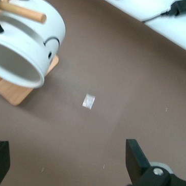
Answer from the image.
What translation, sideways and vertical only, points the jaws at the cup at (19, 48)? left: 0.053 m, up: 0.081 m
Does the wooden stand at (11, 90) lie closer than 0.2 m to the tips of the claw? no
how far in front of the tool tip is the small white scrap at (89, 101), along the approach roughly 0.338 m
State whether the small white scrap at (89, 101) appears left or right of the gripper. right
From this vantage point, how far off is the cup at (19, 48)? roughly 0.203 m
